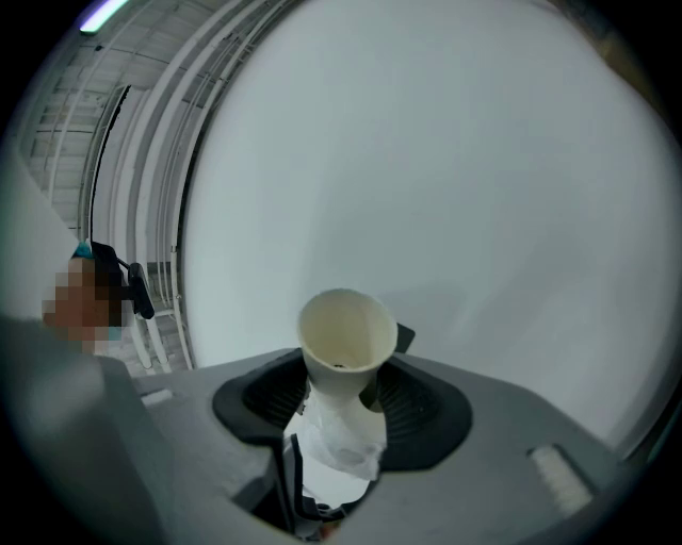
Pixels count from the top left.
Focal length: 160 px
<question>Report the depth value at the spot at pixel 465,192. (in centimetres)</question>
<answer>About 16.0 cm.</answer>
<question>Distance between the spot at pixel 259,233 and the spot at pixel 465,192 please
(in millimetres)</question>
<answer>~404 mm</answer>
